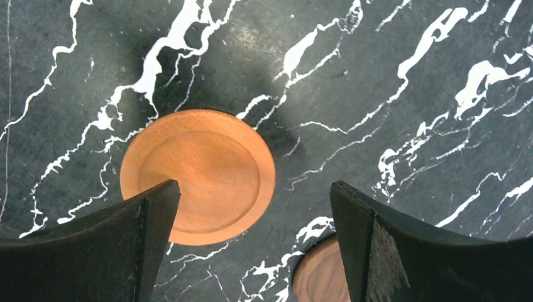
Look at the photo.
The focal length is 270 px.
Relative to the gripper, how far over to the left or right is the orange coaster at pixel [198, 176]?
From here, 3.2 centimetres to the left.
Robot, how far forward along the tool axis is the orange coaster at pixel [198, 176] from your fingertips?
The orange coaster at pixel [198, 176] is 1.1 centimetres ahead.
